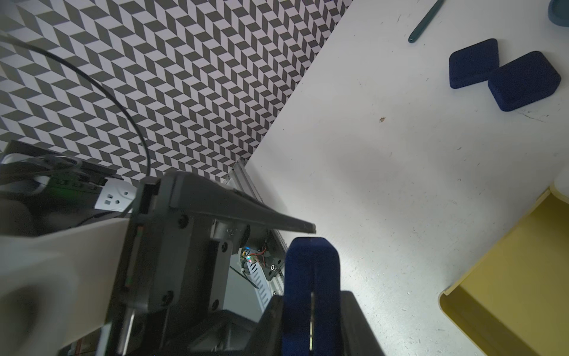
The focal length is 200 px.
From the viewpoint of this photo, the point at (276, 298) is 8.7 cm away.
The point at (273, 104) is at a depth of 61.5 cm.
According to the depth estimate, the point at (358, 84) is 44.8 cm from the camera.
